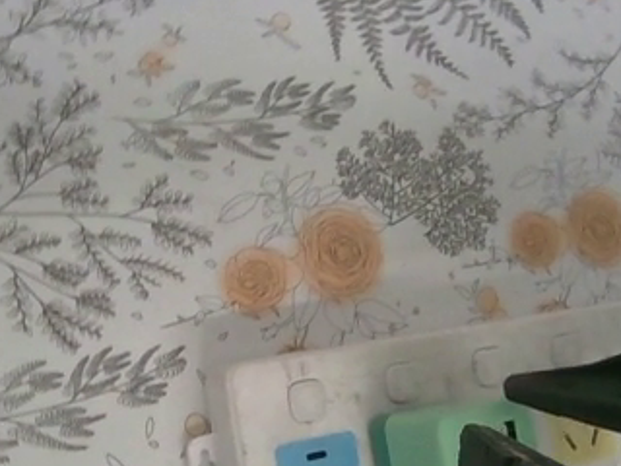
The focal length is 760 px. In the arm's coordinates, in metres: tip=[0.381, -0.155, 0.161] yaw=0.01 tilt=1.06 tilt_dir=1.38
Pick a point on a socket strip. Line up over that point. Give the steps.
Socket strip: pixel (270, 402)
Spot straight below the gripper: (95, 448)
Offset right in the picture ≈ 0.059 m
Offset up in the picture ≈ 0.016 m
Picture right, in the arm's axes = (cos(yaw), sin(yaw)) = (cos(0.01), sin(0.01)) = (1.000, 0.010)
Picture up, in the arm's axes = (-sin(yaw), cos(yaw)) = (-0.010, 1.000)
Move = offset right × picture right + offset up × picture up = 0.059 × (1.000, 0.010) + 0.016 × (-0.010, 1.000) = (0.059, 0.017) m
New position = tip + move = (0.381, -0.155) + (0.059, 0.017) = (0.440, -0.138) m
Distance to move = √(0.059² + 0.017²) = 0.061 m
Lined up already (within 0.02 m)? 0.061 ≥ 0.02, so no
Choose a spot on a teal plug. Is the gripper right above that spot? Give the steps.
Teal plug: pixel (412, 441)
Spot straight below the gripper: (95, 448)
Offset right in the picture ≈ 0.101 m
Offset up in the picture ≈ 0.002 m
Picture right, in the arm's axes = (cos(yaw), sin(yaw)) = (cos(0.01), sin(0.01)) = (1.000, 0.010)
Picture up, in the arm's axes = (-sin(yaw), cos(yaw)) = (-0.010, 1.000)
Move = offset right × picture right + offset up × picture up = 0.101 × (1.000, 0.010) + 0.002 × (-0.010, 1.000) = (0.101, 0.003) m
New position = tip + move = (0.381, -0.155) + (0.101, 0.003) = (0.482, -0.152) m
Distance to move = √(0.101² + 0.003²) = 0.101 m
Lined up (within 0.02 m)? 0.101 ≥ 0.02, so no
